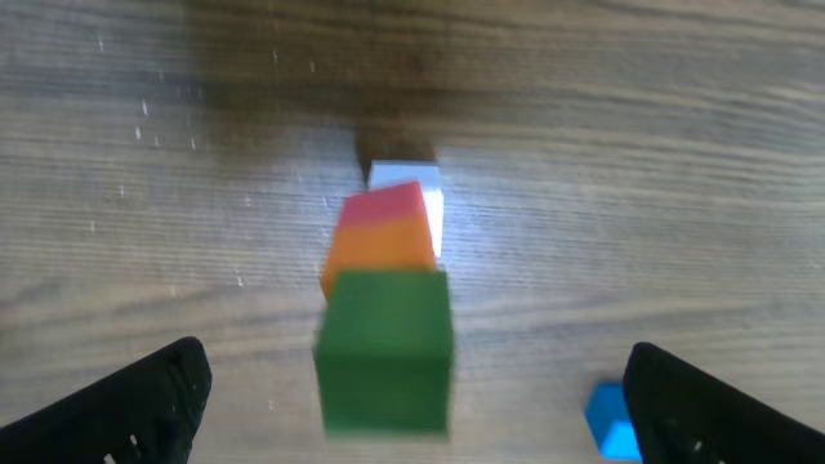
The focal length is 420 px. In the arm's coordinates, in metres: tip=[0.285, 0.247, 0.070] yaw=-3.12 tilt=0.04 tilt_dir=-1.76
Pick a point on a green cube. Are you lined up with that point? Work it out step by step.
Green cube: at (382, 355)
Where the gripper would land: (412, 366)
Error right in the image: about -0.006 m
Error up in the image: about 0.018 m
Image right, in the arm's axes = (cos(yaw), sin(yaw)) = (cos(-3.12), sin(-3.12)) = (-1.000, -0.022)
Image up, in the arm's axes = (-sin(yaw), cos(yaw)) = (0.022, -1.000)
Move = error right * image right + error up * image up = -0.006 * (-1.000, -0.022) + 0.018 * (0.022, -1.000) = (0.006, -0.018) m
Goal = tip + move = (0.285, 0.247) + (0.006, -0.018) = (0.291, 0.229) m
Distance to move = sqrt(0.006^2 + (-0.018)^2) = 0.019 m
Lined up (within 0.02 m)? 0.019 < 0.02, so yes
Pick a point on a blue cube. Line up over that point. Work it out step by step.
Blue cube: at (606, 413)
Where the gripper would land: (412, 366)
Error right in the image: about 0.101 m
Error up in the image: about -0.102 m
Image right, in the arm's axes = (cos(yaw), sin(yaw)) = (cos(-3.12), sin(-3.12)) = (-1.000, -0.022)
Image up, in the arm's axes = (-sin(yaw), cos(yaw)) = (0.022, -1.000)
Move = error right * image right + error up * image up = 0.101 * (-1.000, -0.022) + (-0.102) * (0.022, -1.000) = (-0.103, 0.100) m
Goal = tip + move = (0.285, 0.247) + (-0.103, 0.100) = (0.182, 0.347) m
Distance to move = sqrt((-0.103)^2 + 0.100^2) = 0.144 m
Already lined up (within 0.02 m)? 0.144 >= 0.02, so no
